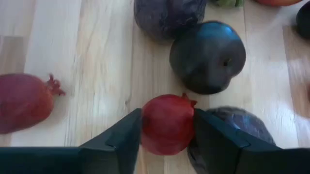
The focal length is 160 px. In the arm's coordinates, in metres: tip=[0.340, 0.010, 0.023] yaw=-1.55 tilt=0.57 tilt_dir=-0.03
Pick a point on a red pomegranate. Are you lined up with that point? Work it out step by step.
Red pomegranate: at (166, 124)
Spot straight below the gripper: (170, 115)
Offset right in the picture ~ -0.003 m
Offset up in the picture ~ -0.005 m
Picture right, in the arm's axes = (cos(yaw), sin(yaw)) = (cos(-1.55), sin(-1.55)) = (0.021, -1.000)
Picture up, in the arm's axes = (-sin(yaw), cos(yaw)) = (1.000, 0.021)
Move = offset right * picture right + offset up * picture up = -0.003 * (0.021, -1.000) + (-0.005) * (1.000, 0.021) = (-0.005, 0.003) m
New position = tip + move = (0.340, 0.010) + (-0.005, 0.003) = (0.335, 0.013) m
Length of the move = sqrt((-0.005)**2 + 0.003**2) = 0.006 m
Lined up (within 0.02 m)? 0.006 < 0.02, so yes
